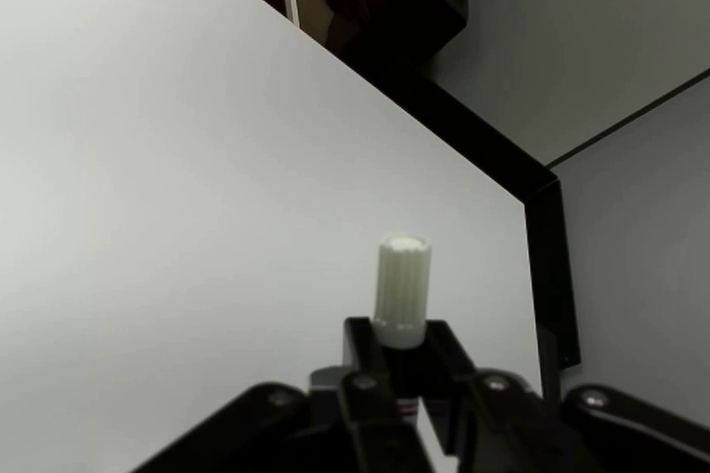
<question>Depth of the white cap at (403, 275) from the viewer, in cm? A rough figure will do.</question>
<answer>16 cm</answer>
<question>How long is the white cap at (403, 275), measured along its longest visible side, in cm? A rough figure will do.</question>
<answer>3 cm</answer>
